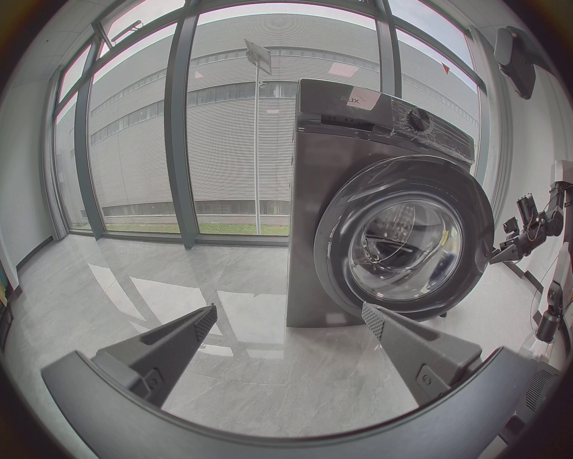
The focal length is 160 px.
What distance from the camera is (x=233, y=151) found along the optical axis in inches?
38.49

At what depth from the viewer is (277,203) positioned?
1.146 m

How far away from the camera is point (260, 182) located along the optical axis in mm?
1076

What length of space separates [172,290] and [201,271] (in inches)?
8.87

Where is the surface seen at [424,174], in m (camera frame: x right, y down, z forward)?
(0.323, -0.129, 0.275)

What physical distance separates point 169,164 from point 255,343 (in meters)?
1.160

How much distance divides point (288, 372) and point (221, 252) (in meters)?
0.911

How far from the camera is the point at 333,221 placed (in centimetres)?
34.8

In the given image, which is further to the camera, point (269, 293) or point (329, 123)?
point (269, 293)

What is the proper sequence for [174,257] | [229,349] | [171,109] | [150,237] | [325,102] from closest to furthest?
[325,102] → [229,349] → [171,109] → [174,257] → [150,237]

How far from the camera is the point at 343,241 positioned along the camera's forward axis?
1.247 ft

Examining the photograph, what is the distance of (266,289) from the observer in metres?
0.816

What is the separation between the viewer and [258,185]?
108.4 cm

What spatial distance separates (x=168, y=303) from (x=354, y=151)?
3.350 ft

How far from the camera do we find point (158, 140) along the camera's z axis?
0.883 m

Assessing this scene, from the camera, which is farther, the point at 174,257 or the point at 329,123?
the point at 174,257

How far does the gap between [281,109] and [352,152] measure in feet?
2.757

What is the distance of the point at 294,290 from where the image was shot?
1.599ft

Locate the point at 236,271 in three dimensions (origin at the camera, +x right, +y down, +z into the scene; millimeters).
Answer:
(-315, 266, 940)

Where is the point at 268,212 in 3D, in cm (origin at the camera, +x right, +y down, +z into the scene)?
(-13.4, -12.8, 117.6)

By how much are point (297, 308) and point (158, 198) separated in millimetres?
1379

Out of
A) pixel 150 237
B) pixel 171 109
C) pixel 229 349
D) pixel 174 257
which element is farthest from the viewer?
pixel 150 237

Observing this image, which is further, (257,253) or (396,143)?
(257,253)
